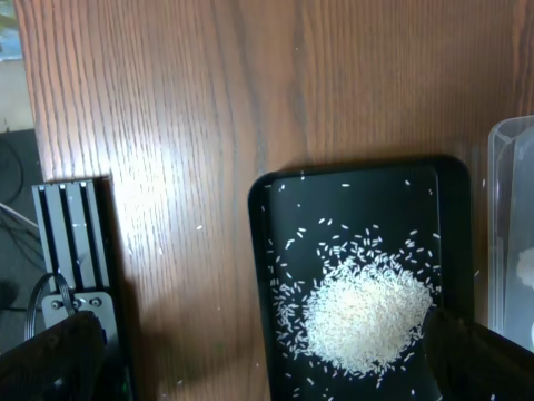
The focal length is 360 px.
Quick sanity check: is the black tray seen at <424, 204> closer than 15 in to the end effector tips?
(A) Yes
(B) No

A

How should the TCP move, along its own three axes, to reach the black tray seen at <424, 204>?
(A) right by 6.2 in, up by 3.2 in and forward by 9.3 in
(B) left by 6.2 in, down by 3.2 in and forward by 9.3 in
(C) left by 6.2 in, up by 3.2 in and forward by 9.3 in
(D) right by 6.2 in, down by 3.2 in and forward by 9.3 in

D

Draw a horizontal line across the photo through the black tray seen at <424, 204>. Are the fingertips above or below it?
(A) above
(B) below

B

